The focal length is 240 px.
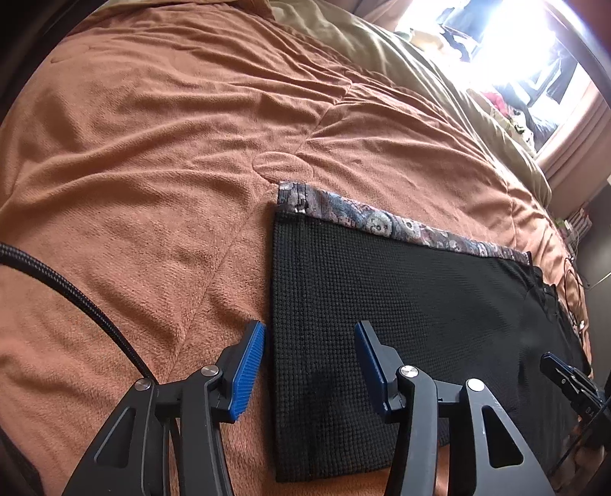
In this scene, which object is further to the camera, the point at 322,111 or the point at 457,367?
the point at 322,111

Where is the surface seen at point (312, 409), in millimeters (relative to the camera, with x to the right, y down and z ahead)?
(3, 73, 104)

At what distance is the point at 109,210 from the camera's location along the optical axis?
0.116 meters

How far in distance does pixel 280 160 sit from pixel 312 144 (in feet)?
0.174

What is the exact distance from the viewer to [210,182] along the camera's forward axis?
0.510 ft

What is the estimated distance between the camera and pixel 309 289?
5.47 inches

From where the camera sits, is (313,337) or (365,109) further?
(365,109)

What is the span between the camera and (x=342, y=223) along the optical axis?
0.586 ft

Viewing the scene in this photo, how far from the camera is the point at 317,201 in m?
0.178

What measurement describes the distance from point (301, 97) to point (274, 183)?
0.548 ft

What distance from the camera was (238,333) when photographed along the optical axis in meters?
0.114

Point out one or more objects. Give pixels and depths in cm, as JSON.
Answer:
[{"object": "orange bedspread", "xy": [152, 153], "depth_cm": 14.5}]

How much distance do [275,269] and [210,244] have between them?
43 millimetres

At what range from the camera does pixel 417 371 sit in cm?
7.4

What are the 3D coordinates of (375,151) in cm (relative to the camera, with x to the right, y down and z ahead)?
(8.3, -14.0, 25.6)

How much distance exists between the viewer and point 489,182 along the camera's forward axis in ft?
1.053

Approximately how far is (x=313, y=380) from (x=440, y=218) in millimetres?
230

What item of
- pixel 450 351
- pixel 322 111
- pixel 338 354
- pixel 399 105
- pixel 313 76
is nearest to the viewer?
pixel 338 354
